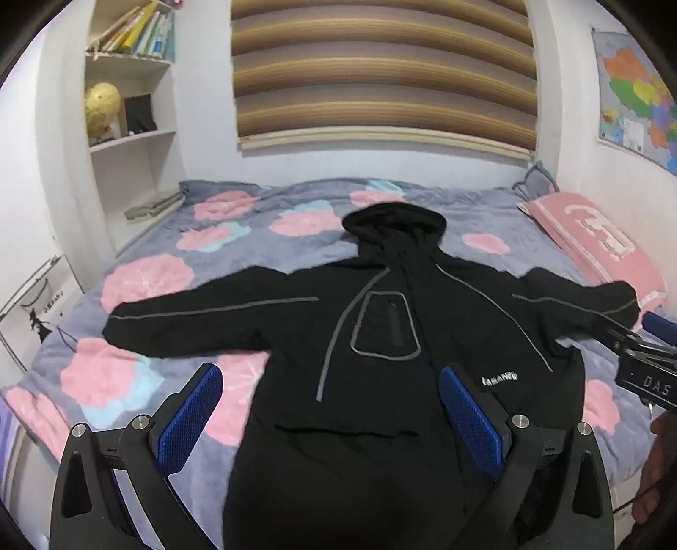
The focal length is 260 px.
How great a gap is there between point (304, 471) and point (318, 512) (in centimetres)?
4.8

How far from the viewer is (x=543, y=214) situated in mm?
720

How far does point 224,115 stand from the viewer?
85.2 cm

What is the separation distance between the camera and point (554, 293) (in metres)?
0.43

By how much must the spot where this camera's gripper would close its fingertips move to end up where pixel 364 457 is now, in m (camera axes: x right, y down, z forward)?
(0.033, 0.143, 0.103)

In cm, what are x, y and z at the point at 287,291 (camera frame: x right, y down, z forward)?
(-8.4, 0.5, 47.5)

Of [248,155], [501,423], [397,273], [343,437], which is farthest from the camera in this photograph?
[248,155]

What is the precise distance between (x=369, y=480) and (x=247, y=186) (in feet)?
3.62

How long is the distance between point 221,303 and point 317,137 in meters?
0.80

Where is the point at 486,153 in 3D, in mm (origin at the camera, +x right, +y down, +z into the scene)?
(677, -599, 901)

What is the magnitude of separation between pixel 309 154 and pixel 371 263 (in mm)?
681

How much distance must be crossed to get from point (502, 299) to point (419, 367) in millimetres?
247

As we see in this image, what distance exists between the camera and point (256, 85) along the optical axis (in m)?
0.78

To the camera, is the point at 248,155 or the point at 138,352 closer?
the point at 138,352

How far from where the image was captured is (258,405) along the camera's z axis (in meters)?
0.29

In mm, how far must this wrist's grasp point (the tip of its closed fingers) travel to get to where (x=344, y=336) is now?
259

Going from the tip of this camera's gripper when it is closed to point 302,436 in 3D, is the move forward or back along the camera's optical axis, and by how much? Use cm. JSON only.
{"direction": "forward", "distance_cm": 12.9}

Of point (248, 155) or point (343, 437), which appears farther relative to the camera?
point (248, 155)

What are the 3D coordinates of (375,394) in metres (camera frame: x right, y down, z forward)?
(0.052, 0.133, 0.310)

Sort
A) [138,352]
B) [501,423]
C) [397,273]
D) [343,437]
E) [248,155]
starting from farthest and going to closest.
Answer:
[248,155], [397,273], [138,352], [343,437], [501,423]

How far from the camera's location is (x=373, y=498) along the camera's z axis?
0.627 ft

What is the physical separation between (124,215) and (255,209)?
596 millimetres

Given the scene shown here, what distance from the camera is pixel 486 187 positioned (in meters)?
0.99

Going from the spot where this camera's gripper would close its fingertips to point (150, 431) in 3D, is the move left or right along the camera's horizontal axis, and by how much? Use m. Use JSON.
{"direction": "left", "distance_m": 0.055}

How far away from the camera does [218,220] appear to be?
860 millimetres

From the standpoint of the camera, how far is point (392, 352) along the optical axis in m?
0.36

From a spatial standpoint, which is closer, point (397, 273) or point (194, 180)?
point (397, 273)
